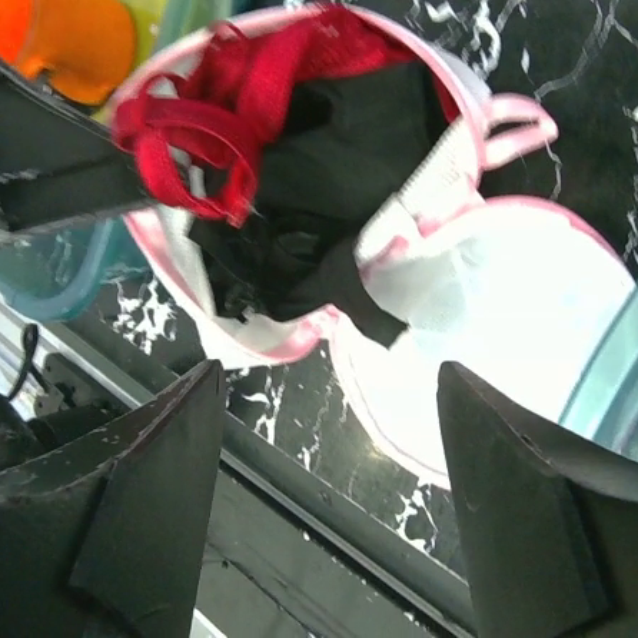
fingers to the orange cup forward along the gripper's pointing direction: 28.5 centimetres
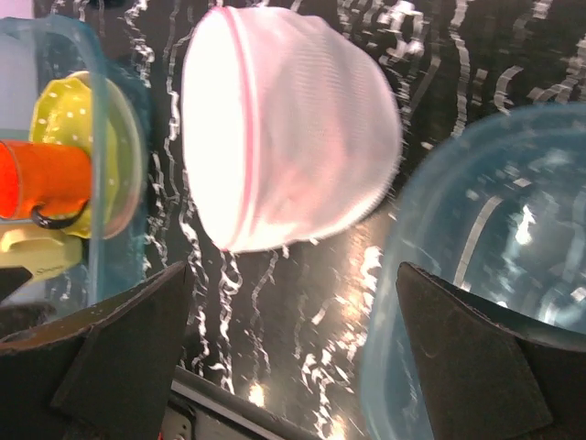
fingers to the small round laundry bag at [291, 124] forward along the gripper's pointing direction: 8.6 centimetres
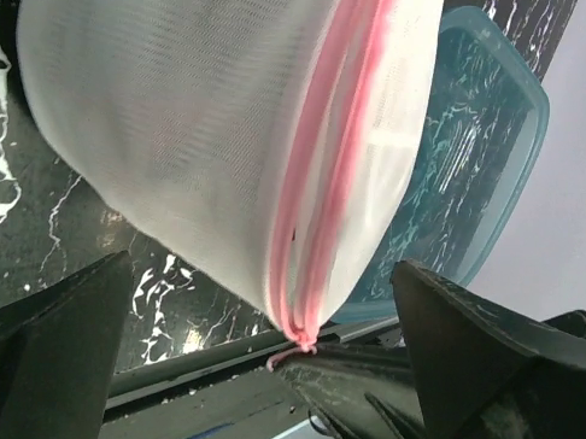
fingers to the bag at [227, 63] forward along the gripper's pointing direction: 3.7 centimetres
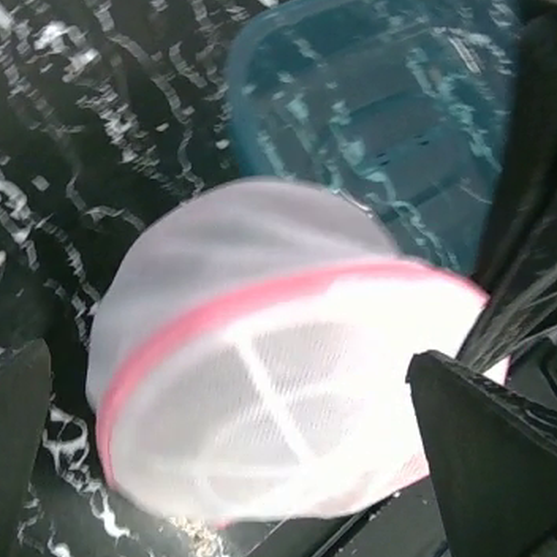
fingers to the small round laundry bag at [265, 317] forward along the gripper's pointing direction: 3.6 centimetres
